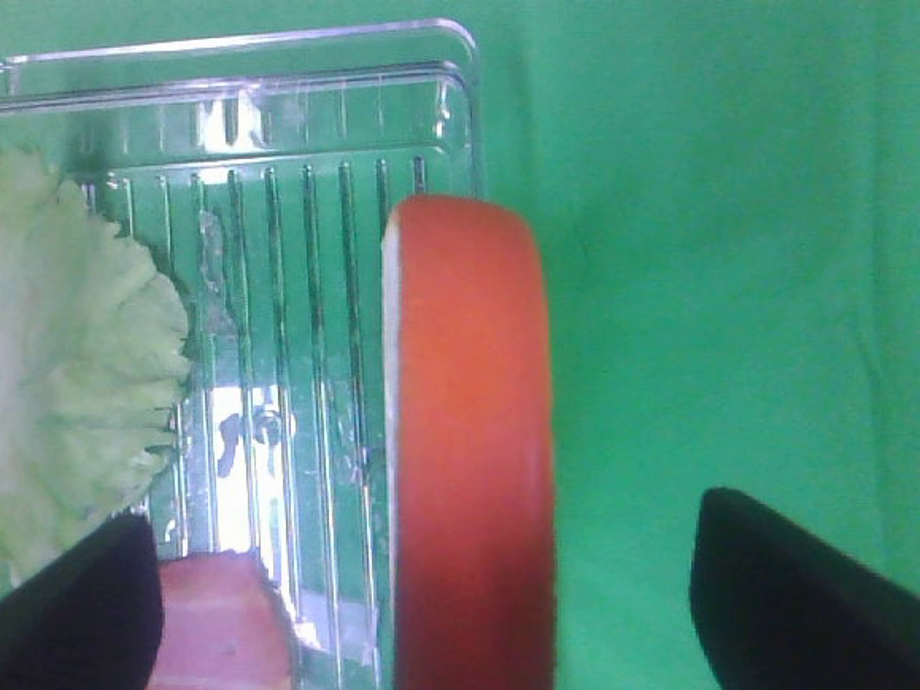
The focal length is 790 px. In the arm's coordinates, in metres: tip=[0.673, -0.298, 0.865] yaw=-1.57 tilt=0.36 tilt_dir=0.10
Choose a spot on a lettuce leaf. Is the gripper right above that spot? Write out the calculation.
Lettuce leaf: pixel (15, 334)
Where the gripper would land: (416, 459)
Error right in the image ≈ -0.103 m
Error up in the image ≈ 0.034 m
Image right, in the arm's axes = (cos(yaw), sin(yaw)) = (cos(-1.57), sin(-1.57)) = (0.001, -1.000)
Image up, in the arm's axes = (-sin(yaw), cos(yaw)) = (1.000, 0.001)
Move = error right * image right + error up * image up = -0.103 * (0.001, -1.000) + 0.034 * (1.000, 0.001) = (0.034, 0.103) m
New position = tip + move = (0.673, -0.298) + (0.034, 0.103) = (0.707, -0.195) m
Length of the move = sqrt(0.034^2 + 0.103^2) = 0.108 m
Lined up (within 0.02 m)? 0.108 >= 0.02, so no
